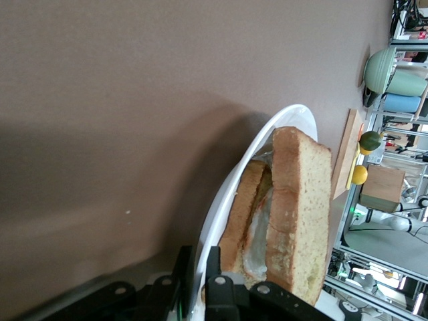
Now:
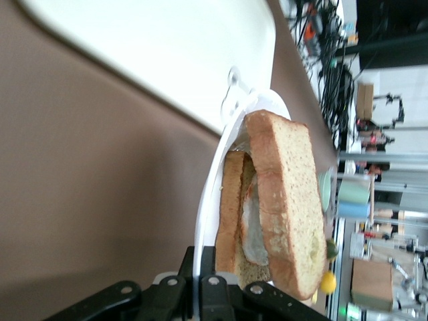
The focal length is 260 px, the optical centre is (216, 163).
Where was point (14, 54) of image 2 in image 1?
out of view
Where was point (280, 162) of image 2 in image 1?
moved
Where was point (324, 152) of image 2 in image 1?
[382, 33]
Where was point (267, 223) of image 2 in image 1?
moved
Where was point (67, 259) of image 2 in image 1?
[195, 15]
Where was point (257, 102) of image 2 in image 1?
moved
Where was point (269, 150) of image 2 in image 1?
moved
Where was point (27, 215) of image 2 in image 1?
out of view
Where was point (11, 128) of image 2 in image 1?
out of view
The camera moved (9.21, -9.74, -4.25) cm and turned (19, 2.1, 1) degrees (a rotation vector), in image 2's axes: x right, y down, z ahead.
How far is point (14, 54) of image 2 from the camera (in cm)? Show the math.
In image 1: out of view, so can't triangulate
Depth ≈ 15.6 cm
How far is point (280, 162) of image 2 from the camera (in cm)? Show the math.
In image 1: it moved, so can't triangulate
Depth ≈ 16.9 cm
